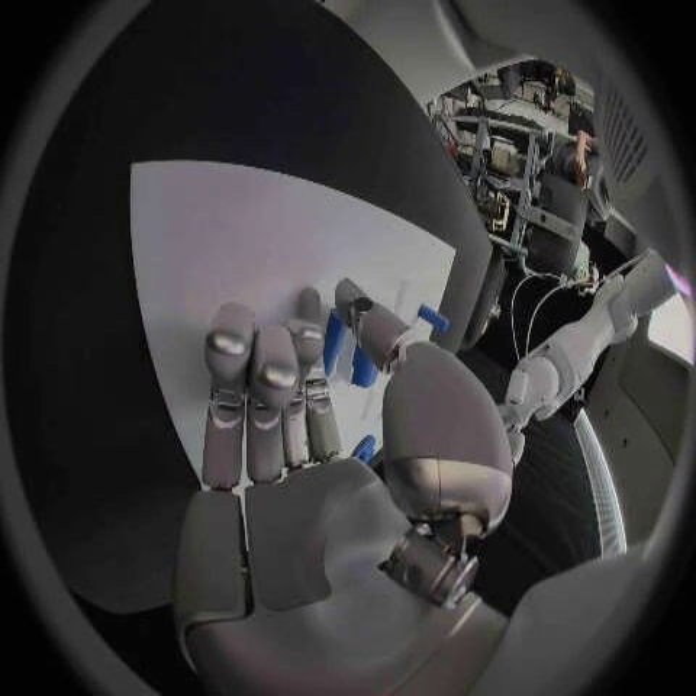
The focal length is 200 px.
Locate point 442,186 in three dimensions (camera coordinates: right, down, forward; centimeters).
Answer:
(12.6, -16.4, 19.5)

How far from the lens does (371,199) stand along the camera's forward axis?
0.138m

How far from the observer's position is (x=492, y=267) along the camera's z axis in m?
1.135

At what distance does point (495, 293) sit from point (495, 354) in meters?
1.622

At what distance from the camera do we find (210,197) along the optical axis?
71 mm

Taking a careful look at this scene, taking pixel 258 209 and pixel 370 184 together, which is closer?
pixel 258 209

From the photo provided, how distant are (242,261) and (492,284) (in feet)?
5.362

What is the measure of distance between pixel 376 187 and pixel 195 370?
0.168 meters

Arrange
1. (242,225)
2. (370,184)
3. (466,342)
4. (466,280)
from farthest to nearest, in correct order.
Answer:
1. (466,342)
2. (466,280)
3. (370,184)
4. (242,225)

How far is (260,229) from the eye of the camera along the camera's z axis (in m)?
0.095

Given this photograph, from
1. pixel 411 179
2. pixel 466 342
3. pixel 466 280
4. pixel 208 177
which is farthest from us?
pixel 466 342

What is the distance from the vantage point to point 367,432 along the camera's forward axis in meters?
0.331

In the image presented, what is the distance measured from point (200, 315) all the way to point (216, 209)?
0.152 feet

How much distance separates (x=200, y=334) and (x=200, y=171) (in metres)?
0.070

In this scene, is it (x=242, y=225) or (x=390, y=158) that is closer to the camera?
(x=242, y=225)

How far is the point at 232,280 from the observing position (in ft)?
0.317

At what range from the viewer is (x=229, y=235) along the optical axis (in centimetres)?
8.5

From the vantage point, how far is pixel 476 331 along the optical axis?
1335 mm

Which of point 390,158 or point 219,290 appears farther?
point 390,158

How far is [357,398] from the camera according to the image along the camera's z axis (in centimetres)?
24.9

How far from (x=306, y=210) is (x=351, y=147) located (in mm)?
52

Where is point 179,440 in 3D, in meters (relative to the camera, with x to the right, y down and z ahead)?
(-0.118, 0.053, 0.104)

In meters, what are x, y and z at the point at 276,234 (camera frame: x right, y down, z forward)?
(-0.039, -0.053, 0.103)
